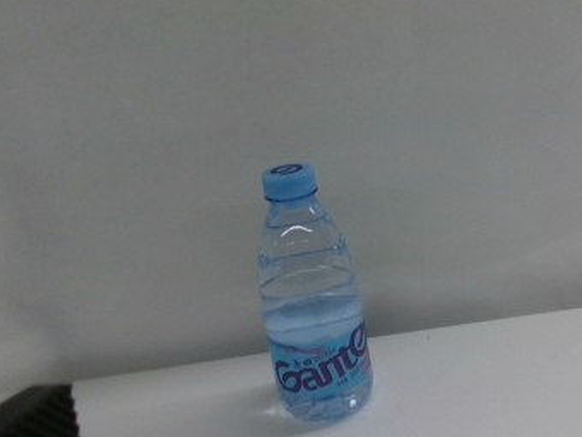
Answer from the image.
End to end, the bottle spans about 16.9 centimetres.
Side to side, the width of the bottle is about 6.0 centimetres.
